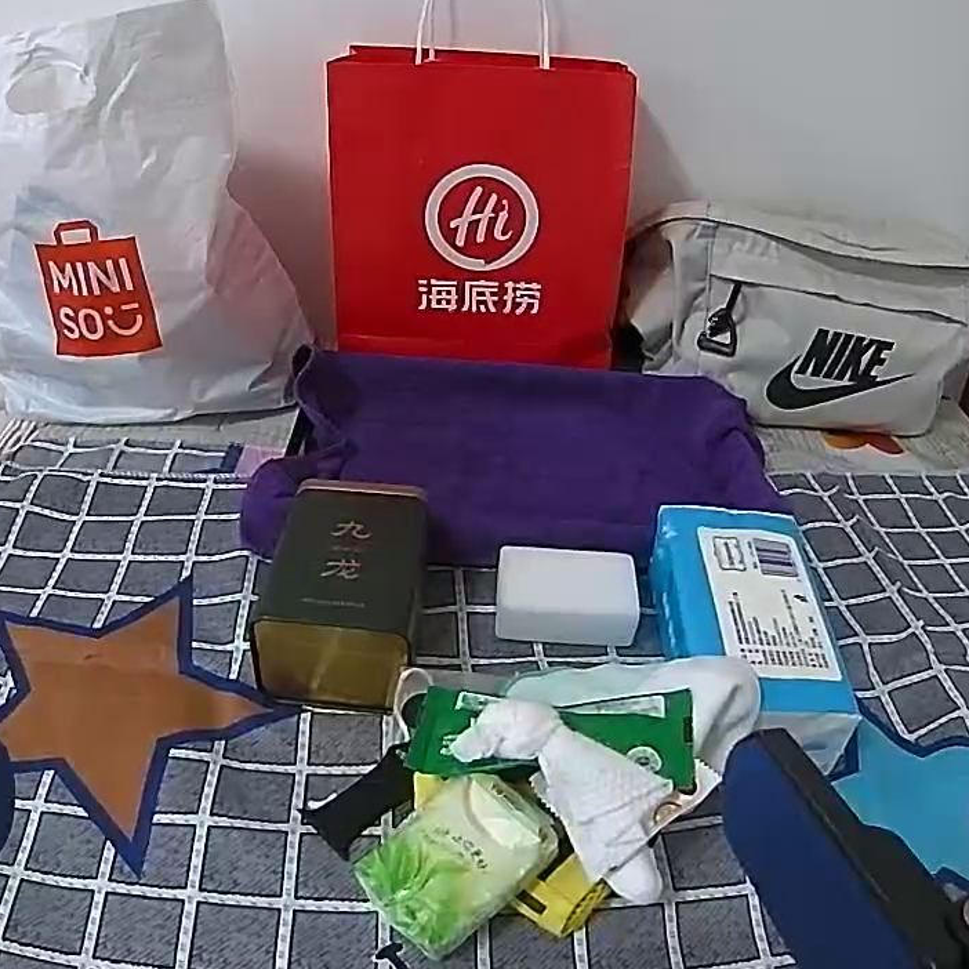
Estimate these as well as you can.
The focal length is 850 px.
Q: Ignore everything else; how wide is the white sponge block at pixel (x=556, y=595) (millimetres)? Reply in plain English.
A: A grasp on the white sponge block at pixel (x=556, y=595) requires a jaw opening of about 54 mm.
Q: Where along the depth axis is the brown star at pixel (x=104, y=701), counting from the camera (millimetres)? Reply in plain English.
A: Measured from the camera, the brown star at pixel (x=104, y=701) is 432 mm away.
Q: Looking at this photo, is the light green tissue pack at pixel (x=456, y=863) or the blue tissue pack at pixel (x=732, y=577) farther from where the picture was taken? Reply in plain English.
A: Between the light green tissue pack at pixel (x=456, y=863) and the blue tissue pack at pixel (x=732, y=577), the one lying at greater depth is the blue tissue pack.
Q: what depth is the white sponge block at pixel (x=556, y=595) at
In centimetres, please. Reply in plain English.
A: Along the camera's viewing axis, the white sponge block at pixel (x=556, y=595) is 46.7 cm out.
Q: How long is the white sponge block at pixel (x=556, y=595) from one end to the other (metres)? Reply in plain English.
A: From one end to the other, the white sponge block at pixel (x=556, y=595) is roughly 0.081 m.
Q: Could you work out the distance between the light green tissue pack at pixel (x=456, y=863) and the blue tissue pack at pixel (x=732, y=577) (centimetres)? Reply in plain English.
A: As the crow flies, the light green tissue pack at pixel (x=456, y=863) to the blue tissue pack at pixel (x=732, y=577) is 22.2 cm.
